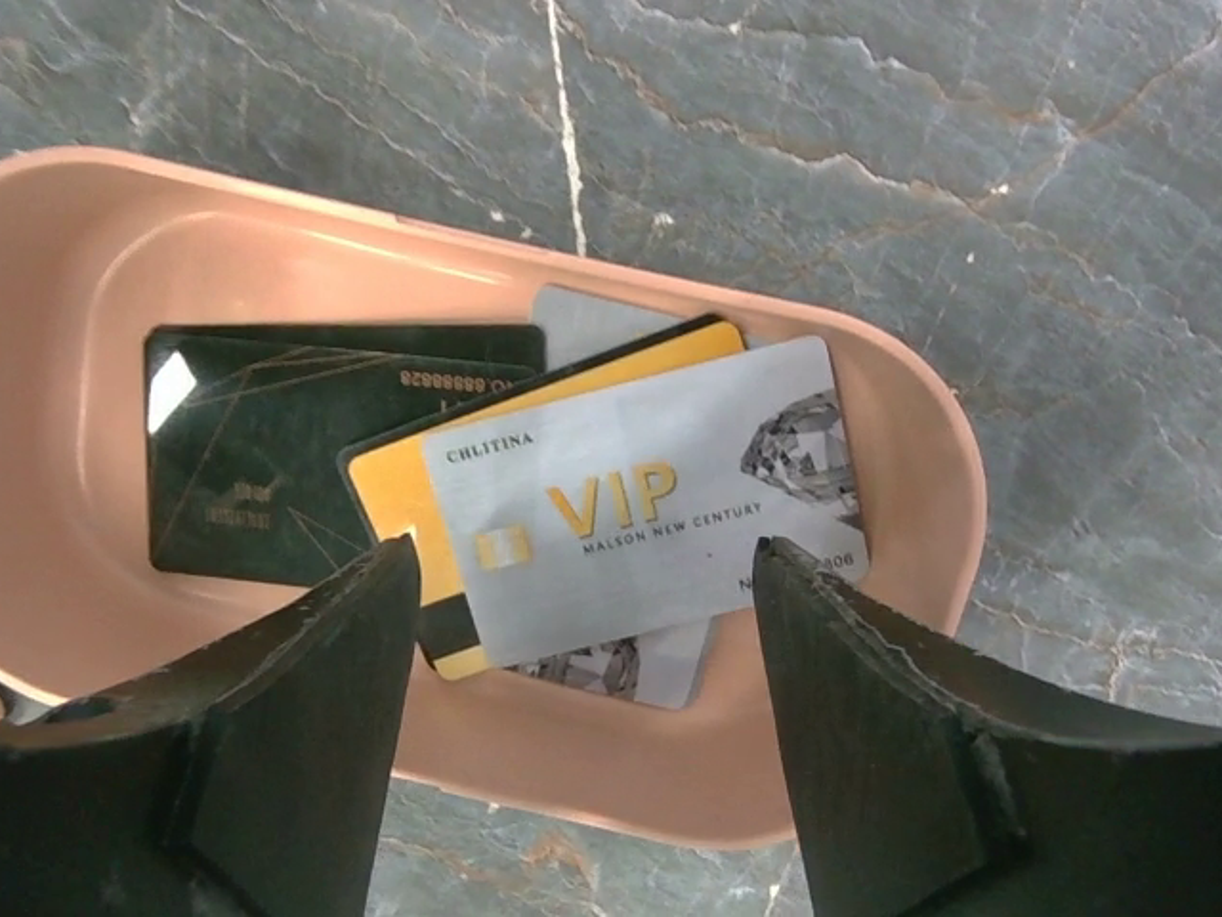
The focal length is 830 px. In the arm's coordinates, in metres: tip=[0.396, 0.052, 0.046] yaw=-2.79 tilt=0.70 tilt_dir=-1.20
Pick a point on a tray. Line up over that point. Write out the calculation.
Tray: at (88, 243)
Spot straight below the gripper: (587, 518)
Error right in the picture ~ -0.099 m
Error up in the picture ~ 0.055 m
Picture right, in the arm's axes = (cos(yaw), sin(yaw)) = (cos(-2.79), sin(-2.79)) = (-0.939, -0.344)
Picture up, in the arm's axes = (-sin(yaw), cos(yaw)) = (0.344, -0.939)
Move = error right * picture right + error up * picture up = -0.099 * (-0.939, -0.344) + 0.055 * (0.344, -0.939) = (0.112, -0.018) m
Goal = tip + move = (0.396, 0.052) + (0.112, -0.018) = (0.508, 0.034) m
Distance to move = sqrt(0.112**2 + (-0.018)**2) = 0.113 m
Lined up before moving (within 0.02 m)? 0.113 >= 0.02, so no
